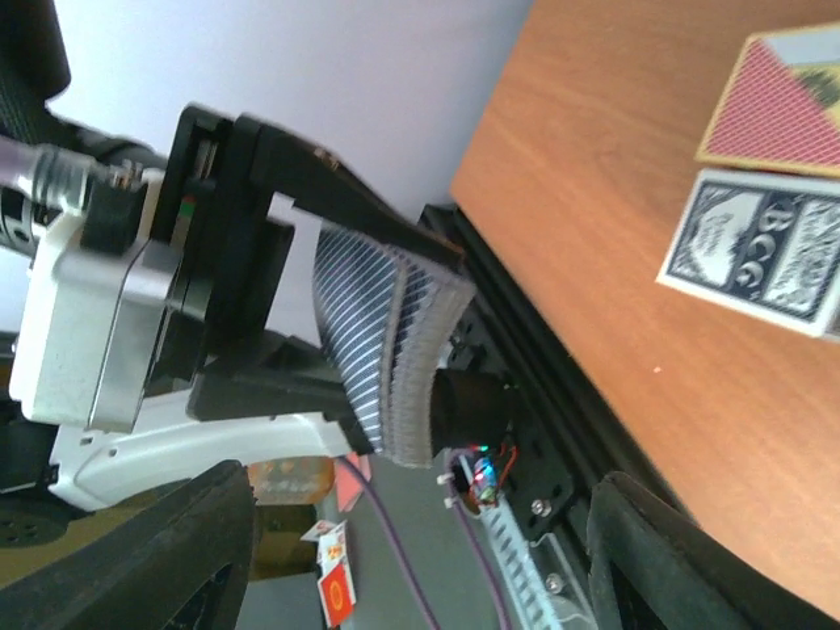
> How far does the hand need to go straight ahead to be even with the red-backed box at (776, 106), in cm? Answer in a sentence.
The forward distance from the fingertips along the tool axis to the red-backed box at (776, 106) is 19.3 cm.
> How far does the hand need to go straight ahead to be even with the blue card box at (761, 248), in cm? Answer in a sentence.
The forward distance from the fingertips along the tool axis to the blue card box at (761, 248) is 15.9 cm.
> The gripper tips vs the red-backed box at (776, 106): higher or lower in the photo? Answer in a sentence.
The gripper tips are lower in the photo.
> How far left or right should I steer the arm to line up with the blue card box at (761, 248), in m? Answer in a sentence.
To be in line with the blue card box at (761, 248), the fingertips should slide 0.156 m right.
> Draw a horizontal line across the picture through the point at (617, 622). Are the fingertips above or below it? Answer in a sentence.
The fingertips appear above the point at (617, 622) in the picture.
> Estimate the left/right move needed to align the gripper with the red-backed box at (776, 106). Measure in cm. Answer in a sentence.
The sideways correction needed to align the end effector with the red-backed box at (776, 106) is 16.5 cm right.
